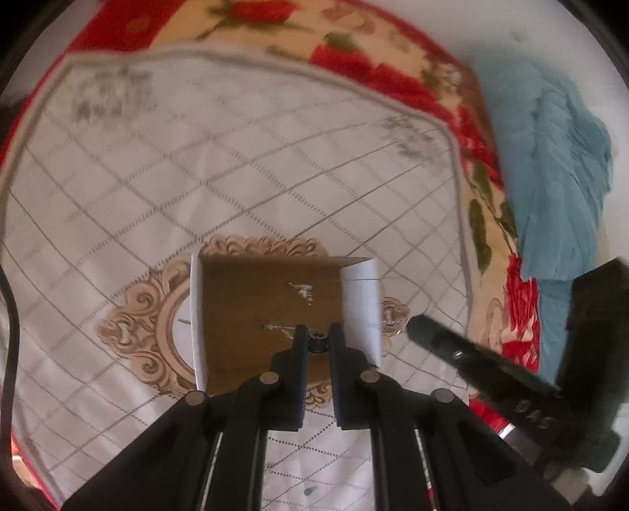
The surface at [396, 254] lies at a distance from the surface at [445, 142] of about 33.5 cm.
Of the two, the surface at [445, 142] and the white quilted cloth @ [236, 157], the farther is the surface at [445, 142].
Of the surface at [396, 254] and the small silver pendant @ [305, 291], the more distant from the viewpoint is the surface at [396, 254].
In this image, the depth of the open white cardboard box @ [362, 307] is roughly 25.8 cm.
